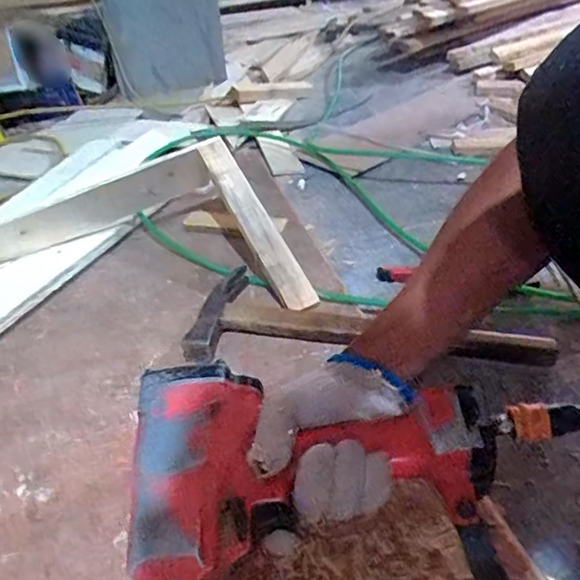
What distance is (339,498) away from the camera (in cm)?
36.3

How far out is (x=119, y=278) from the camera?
74.1 centimetres

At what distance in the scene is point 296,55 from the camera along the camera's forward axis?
1435 mm

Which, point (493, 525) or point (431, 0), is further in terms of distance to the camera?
point (431, 0)

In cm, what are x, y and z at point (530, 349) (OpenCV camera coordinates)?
(24.9, 6.2, 55.8)

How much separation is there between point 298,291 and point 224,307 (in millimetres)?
87

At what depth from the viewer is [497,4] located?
127.2 cm

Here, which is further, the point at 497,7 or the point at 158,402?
the point at 497,7

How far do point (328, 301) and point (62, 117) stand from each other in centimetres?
92.6

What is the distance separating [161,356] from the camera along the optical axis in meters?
0.62

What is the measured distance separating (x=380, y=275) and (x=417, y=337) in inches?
11.50

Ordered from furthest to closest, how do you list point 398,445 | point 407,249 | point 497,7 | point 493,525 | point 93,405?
1. point 497,7
2. point 407,249
3. point 93,405
4. point 493,525
5. point 398,445

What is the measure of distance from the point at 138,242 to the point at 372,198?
14.69 inches

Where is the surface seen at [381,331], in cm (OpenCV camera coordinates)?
(7.1, 3.2, 41.9)

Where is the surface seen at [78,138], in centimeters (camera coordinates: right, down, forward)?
(-49.0, -35.2, 124.8)

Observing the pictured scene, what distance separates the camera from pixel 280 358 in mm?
591

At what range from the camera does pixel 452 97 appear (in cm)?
113.0

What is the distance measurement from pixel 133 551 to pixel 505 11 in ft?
4.68

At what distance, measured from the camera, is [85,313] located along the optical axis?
70.1 centimetres

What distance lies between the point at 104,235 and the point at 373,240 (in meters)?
0.40

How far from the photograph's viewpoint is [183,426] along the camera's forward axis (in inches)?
15.06

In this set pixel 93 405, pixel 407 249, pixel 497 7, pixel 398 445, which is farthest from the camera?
pixel 497 7

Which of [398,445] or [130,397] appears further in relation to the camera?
[130,397]
